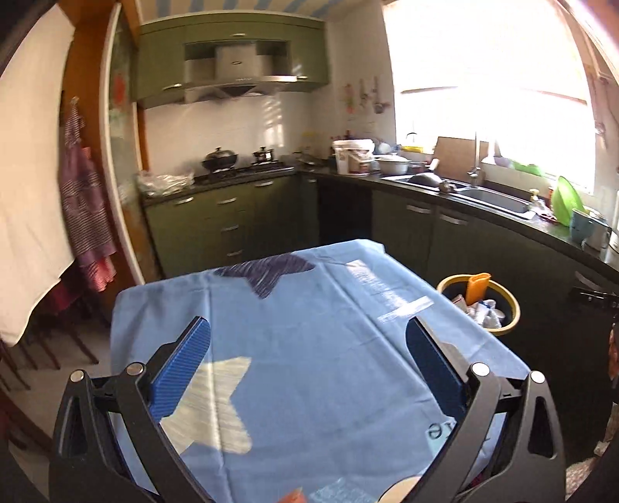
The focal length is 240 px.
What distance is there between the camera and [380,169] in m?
1.407

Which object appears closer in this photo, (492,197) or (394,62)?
(492,197)

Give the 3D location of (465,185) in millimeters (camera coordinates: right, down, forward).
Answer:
(855, -366, 1044)

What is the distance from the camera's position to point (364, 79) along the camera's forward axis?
5.169ft

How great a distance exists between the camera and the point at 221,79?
1418mm

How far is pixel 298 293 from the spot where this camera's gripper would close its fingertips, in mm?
345

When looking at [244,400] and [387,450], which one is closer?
[387,450]

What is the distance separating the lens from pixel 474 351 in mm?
279

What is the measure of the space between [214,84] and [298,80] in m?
0.733

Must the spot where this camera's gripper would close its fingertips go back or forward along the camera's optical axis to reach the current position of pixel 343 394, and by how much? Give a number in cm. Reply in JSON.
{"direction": "forward", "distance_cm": 13.2}

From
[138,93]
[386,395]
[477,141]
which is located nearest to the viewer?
[386,395]

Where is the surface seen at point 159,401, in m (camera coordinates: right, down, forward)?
(-0.050, 0.050, 0.057)

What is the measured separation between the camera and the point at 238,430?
0.712 ft

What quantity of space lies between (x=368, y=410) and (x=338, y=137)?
220.4 centimetres

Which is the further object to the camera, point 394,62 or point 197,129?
point 197,129

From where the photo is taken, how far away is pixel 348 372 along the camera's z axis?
0.295 m

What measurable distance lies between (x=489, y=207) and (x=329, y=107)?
1884mm

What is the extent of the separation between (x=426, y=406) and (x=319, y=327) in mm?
215

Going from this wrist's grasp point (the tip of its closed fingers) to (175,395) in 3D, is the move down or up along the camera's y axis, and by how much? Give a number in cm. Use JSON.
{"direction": "down", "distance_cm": 1.9}

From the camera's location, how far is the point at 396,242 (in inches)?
45.20

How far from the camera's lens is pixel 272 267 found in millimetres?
541

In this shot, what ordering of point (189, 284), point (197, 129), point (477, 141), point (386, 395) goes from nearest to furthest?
1. point (386, 395)
2. point (189, 284)
3. point (477, 141)
4. point (197, 129)

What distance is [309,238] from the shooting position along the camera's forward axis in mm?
2092

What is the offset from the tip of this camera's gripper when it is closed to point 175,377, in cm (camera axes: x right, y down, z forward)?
(-4.9, 1.2, -6.0)

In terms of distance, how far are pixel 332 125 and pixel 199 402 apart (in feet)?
7.692

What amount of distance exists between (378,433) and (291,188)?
190.6 cm

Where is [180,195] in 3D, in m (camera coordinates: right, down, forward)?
(-0.942, -0.429, 1.559)
